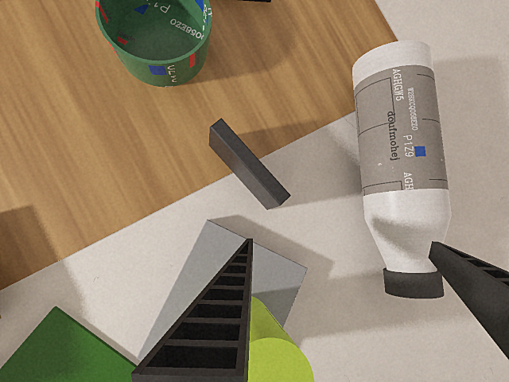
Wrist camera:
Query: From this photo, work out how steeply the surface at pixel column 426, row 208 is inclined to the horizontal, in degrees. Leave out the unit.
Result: 10
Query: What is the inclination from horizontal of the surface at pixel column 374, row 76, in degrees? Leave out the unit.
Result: 60
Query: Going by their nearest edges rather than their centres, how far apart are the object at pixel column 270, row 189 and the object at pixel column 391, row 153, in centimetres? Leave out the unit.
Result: 5.0
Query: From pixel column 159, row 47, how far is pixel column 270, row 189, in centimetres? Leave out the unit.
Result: 11.6
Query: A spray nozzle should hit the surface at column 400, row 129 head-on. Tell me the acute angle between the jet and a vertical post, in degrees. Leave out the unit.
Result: 32
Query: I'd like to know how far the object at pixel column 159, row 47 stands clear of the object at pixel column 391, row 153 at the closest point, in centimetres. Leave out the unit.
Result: 9.1
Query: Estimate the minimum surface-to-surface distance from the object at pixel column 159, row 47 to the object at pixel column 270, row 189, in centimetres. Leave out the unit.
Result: 3.9
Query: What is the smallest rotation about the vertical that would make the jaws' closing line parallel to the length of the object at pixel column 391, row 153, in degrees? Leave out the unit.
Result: 87
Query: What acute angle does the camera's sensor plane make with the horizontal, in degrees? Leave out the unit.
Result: 12
